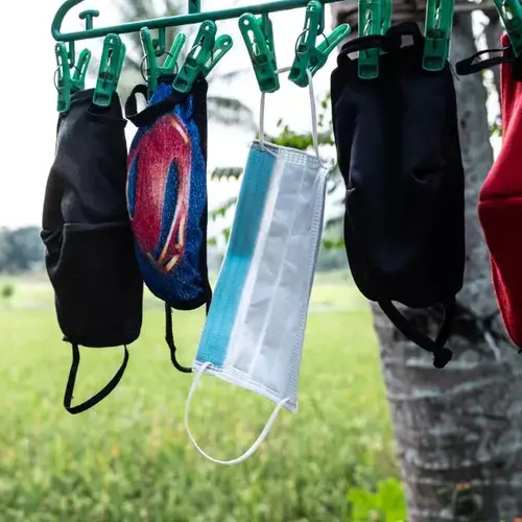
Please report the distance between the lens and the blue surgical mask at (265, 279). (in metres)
Approx. 0.806 m.
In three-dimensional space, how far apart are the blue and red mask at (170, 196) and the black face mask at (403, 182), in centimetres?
Approx. 17.5 cm.
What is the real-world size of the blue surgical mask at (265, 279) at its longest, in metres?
Approx. 0.276 m.
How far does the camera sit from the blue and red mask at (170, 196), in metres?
Approx. 0.819 m.
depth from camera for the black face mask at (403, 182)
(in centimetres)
Approx. 73.0 cm.
